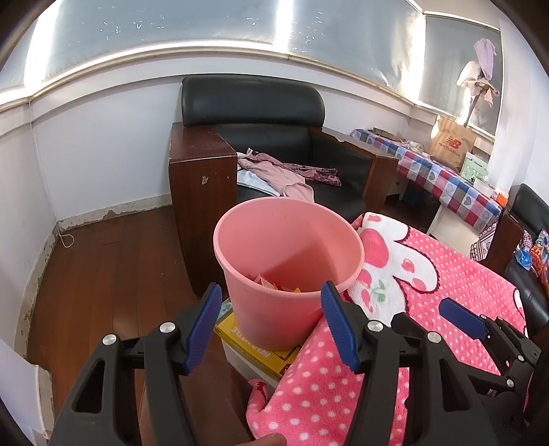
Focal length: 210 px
point-to-point distance the spot at <440, 298>–the spot at <334, 271> (centimeters): 20.9
the spot at <316, 207> camera distance (centimeters): 38.5
camera depth of the spot at <355, 286> (centimeters): 26.4
range the spot at <316, 207> to the spot at <355, 286> (centimeters): 17.3
viewer distance to the spot at <197, 234> (centimeters): 60.3
